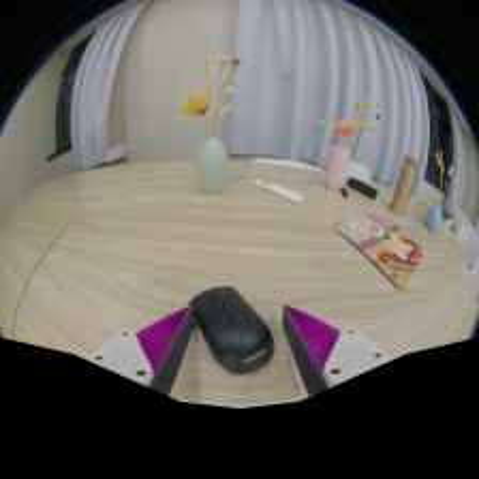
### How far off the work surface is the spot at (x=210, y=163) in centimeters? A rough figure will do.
Approximately 8cm.

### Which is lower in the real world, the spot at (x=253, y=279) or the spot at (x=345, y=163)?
The spot at (x=253, y=279).

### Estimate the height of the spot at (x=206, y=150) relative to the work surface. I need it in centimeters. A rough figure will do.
Approximately 11cm.

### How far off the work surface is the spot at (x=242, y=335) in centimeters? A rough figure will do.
Approximately 5cm.

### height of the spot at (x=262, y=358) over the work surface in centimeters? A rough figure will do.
Approximately 3cm.

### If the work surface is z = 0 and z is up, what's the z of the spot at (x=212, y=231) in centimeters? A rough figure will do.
Approximately 0cm.

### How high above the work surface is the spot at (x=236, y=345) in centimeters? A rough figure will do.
Approximately 4cm.

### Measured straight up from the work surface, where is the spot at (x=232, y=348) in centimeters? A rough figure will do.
Approximately 4cm.

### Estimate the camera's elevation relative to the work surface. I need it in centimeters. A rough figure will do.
Approximately 19cm.

